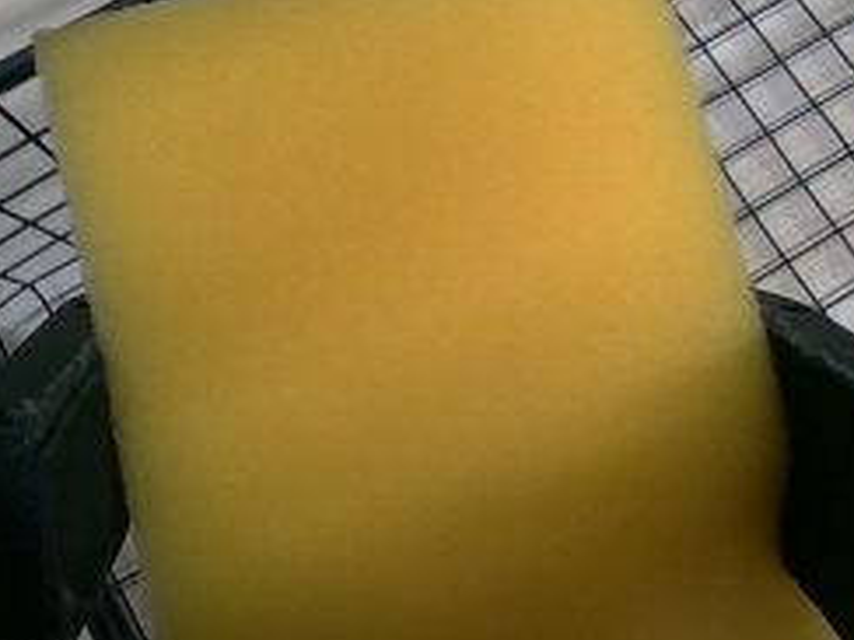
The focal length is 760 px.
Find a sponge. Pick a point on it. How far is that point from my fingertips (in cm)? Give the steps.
Where the fingertips would meet: pixel (425, 327), depth ≈ 11.4 cm
Sponge: pixel (449, 424), depth ≈ 7.6 cm
Ahead = object depth - fingertip depth = 7.6 - 11.4 = -3.8 cm
Right of the fingertips ≈ -0.1 cm
Down from the fingertips ≈ 0.7 cm
Straight-line distance = sqrt(ahead^2 + right^2 + down^2) = sqrt((-3.8)^2 + (-0.1)^2 + 0.7^2) = 3.9 cm
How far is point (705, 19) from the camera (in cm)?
17.6
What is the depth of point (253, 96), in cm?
7.6
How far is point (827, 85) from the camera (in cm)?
17.3
